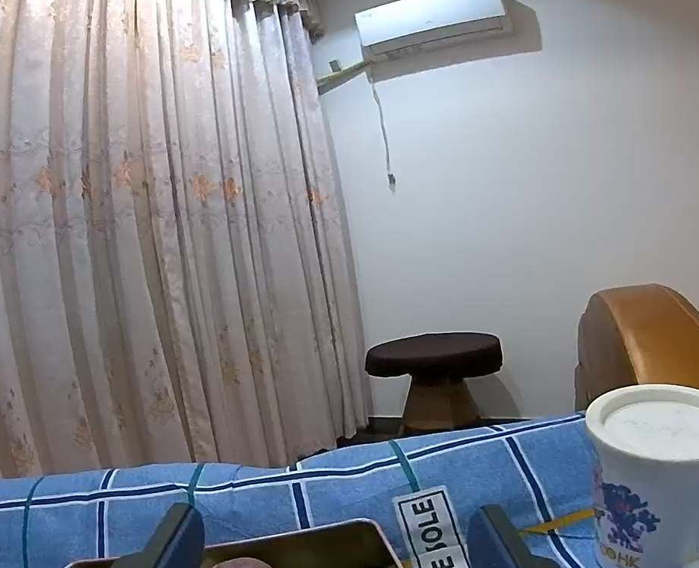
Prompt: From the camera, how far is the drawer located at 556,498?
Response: No drawer visible

Prompt: Compute the depth of the point at 520,193 in camera coordinates.
Response: 2.28 m

Prompt: Give me the depth of the point at 504,502.
Response: 0.27 m

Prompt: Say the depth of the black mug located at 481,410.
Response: Not in view

Prompt: Point to a stool, then give the depth in m.
Response: 435,369, 1.89 m

